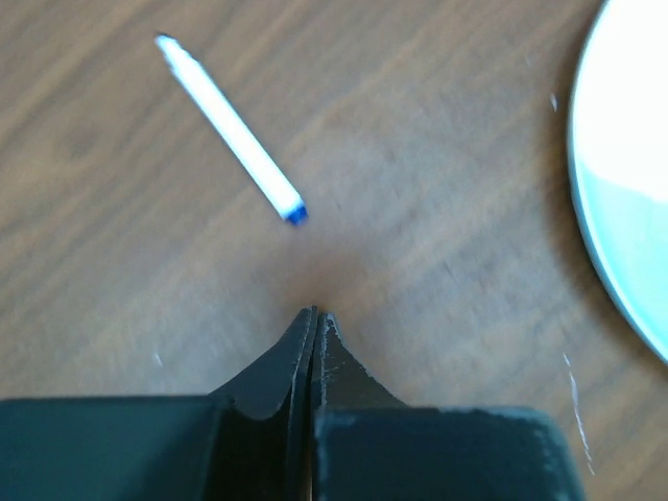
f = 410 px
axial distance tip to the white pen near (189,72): 7.1 centimetres
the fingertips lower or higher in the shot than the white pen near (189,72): lower
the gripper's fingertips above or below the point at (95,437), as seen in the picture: above
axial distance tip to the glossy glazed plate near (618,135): 4.7 centimetres
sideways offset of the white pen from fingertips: left by 4.8 centimetres
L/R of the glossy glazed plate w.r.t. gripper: right
